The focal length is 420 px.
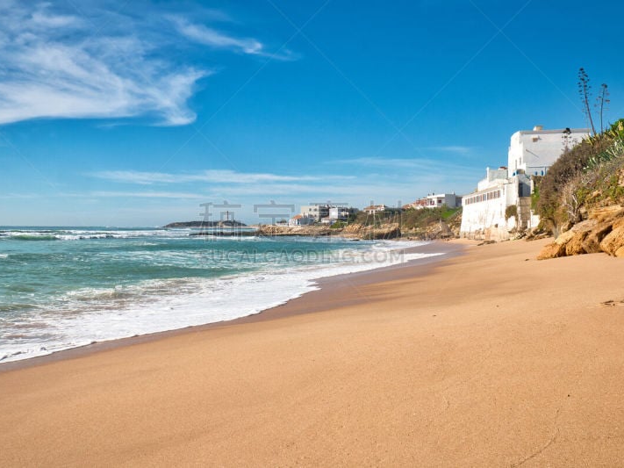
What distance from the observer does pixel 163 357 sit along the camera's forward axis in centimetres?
508

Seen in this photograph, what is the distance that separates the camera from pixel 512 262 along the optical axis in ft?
45.6

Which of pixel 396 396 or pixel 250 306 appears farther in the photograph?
pixel 250 306

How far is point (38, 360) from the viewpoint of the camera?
5.45 metres

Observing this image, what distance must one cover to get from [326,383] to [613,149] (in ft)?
87.4

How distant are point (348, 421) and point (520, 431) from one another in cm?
102

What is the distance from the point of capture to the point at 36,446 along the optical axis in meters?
2.86

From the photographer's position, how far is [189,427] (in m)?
2.93

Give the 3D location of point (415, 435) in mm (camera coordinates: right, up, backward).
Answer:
(619, -1204, -2554)

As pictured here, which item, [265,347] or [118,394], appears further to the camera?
[265,347]

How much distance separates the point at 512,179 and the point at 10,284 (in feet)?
123

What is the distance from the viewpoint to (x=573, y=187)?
19.7 meters

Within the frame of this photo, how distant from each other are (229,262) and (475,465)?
21.6 meters

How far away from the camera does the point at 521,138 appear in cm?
4684

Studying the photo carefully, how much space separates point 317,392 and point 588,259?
9129mm

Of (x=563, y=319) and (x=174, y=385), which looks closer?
(x=174, y=385)

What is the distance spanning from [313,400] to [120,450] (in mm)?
1341

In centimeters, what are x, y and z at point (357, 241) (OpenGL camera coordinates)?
(656, -116, -6148)

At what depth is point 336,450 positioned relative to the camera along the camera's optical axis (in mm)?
2471

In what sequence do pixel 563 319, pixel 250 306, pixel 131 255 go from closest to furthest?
pixel 563 319
pixel 250 306
pixel 131 255

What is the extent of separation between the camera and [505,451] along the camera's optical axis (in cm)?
231

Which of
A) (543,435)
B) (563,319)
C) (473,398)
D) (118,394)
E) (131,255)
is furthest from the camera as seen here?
(131,255)

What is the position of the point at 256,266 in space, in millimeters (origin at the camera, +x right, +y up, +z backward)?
(-2691, -1582, -20482)
